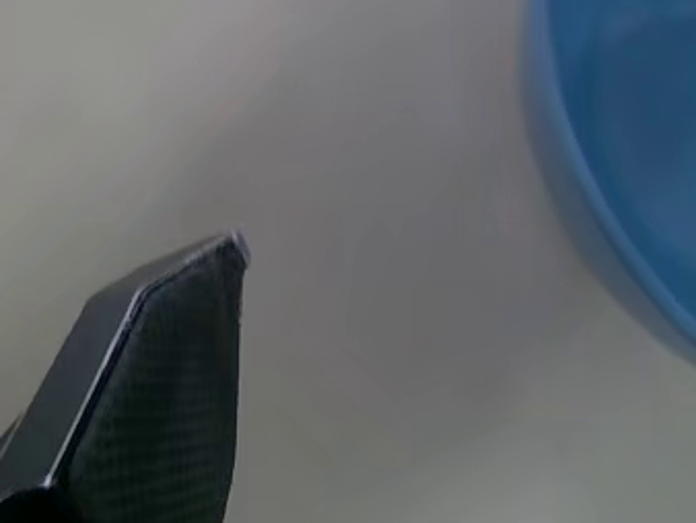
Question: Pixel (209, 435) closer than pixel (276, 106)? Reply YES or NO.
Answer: YES

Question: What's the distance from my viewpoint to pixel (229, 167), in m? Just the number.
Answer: 0.172

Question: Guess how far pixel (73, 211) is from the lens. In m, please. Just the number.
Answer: 0.166

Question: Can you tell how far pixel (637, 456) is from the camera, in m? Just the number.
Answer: 0.183

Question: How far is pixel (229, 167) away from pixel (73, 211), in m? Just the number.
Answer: 0.032

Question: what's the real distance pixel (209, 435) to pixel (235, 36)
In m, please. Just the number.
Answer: 0.110

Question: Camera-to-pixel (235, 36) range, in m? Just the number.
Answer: 0.175

